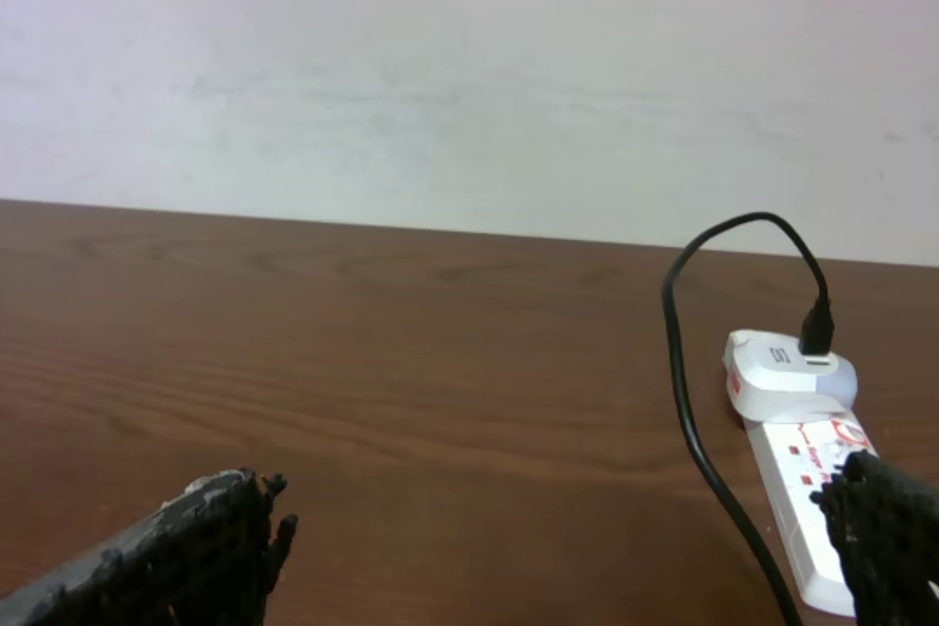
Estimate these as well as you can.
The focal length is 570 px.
For alignment with the white adapter @ x=792, y=390, is a rightward move of the end effector required?
yes
